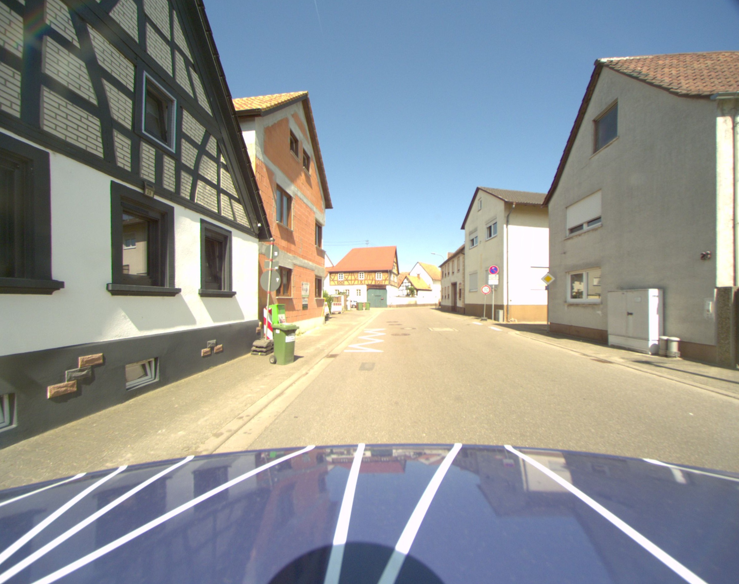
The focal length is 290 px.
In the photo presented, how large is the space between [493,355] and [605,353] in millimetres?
3468

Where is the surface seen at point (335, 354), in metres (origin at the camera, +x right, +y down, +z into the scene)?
(-1.06, 1.91, 8.55)

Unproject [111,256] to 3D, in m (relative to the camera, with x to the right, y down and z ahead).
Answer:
(-3.58, -0.49, 3.88)

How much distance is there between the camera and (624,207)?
360 inches

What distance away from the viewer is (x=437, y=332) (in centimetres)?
1370

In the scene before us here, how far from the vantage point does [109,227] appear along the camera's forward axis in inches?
151

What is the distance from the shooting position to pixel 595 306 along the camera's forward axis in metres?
10.5

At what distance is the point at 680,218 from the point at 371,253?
4605 centimetres

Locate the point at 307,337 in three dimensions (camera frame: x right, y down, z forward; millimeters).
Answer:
(-2590, 1898, 11630)

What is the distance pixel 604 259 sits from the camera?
32.5 feet

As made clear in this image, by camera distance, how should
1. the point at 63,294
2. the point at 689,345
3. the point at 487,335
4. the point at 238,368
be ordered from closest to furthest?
the point at 63,294, the point at 238,368, the point at 689,345, the point at 487,335

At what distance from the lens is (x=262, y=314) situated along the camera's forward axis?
9.23 meters

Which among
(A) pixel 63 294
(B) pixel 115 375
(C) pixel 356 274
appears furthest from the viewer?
(C) pixel 356 274

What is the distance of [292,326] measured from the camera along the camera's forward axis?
465 inches

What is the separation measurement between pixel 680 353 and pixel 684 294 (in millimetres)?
1445

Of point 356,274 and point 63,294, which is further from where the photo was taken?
point 356,274

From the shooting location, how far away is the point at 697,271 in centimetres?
689

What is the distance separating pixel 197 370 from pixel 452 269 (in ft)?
101

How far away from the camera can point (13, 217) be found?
2955 millimetres

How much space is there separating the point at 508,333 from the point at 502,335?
0.96 meters

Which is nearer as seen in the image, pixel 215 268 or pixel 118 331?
pixel 118 331

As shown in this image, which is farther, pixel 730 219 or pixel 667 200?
pixel 667 200

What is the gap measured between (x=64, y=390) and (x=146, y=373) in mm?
1190
